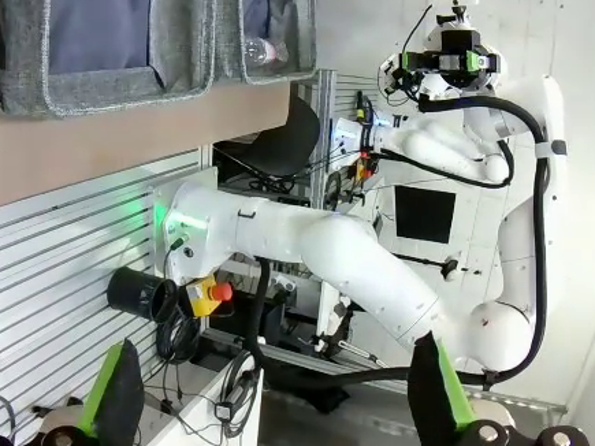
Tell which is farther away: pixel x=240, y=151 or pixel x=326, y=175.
Of pixel x=240, y=151 and pixel x=326, y=175, the one with the larger depth is pixel x=326, y=175.
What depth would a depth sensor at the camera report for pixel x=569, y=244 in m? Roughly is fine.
From where the picture was taken, pixel x=569, y=244 is about 3.2 m away.
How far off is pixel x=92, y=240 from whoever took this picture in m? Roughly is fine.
Pixel x=92, y=240 lies at roughly 0.8 m from the camera.
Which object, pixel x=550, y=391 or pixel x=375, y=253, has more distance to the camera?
As for pixel x=550, y=391 and pixel x=375, y=253, the farther away is pixel x=550, y=391.
